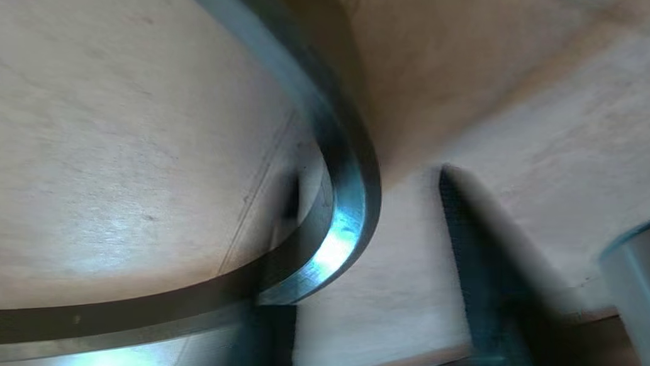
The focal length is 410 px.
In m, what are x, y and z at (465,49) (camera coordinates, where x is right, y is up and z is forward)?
(0.034, 0.032, 0.096)

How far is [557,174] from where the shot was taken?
6.01 inches

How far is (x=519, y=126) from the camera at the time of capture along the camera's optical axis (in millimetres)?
126

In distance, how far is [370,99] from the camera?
107 mm

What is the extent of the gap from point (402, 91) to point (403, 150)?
27mm

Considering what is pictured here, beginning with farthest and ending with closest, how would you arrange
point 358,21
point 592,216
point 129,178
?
1. point 592,216
2. point 129,178
3. point 358,21

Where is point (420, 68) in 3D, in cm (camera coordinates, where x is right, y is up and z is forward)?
(2.4, 2.8, 10.0)

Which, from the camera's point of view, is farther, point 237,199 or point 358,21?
point 237,199

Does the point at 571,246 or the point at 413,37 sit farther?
the point at 571,246

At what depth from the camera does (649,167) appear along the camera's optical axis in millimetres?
155

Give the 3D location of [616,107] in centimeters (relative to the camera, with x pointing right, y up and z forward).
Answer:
(9.1, 2.4, 12.3)

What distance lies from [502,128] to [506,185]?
0.125ft

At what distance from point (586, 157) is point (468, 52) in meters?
0.082

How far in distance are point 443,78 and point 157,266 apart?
12.9 centimetres

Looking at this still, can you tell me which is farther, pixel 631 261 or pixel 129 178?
pixel 631 261

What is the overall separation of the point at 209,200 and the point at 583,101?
0.386 ft

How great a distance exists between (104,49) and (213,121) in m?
0.030

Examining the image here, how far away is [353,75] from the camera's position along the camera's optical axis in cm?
9.9

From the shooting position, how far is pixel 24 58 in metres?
0.082

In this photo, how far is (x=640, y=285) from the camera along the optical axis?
0.197 m

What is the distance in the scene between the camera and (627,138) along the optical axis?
0.138 m

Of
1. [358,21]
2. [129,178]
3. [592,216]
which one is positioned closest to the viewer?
[358,21]

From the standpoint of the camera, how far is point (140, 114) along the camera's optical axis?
103mm
